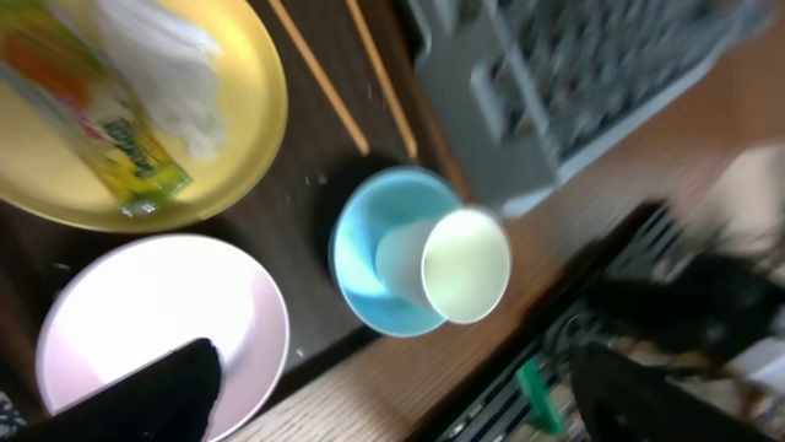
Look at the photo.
Which way should the camera pan to bring the plate at pixel (178, 289) to the centre of the view, right or left?
left
Which way, left or right, should you tell someone standing in front of the camera and facing it to turn so the plate at pixel (178, 289) is straight ahead?
right
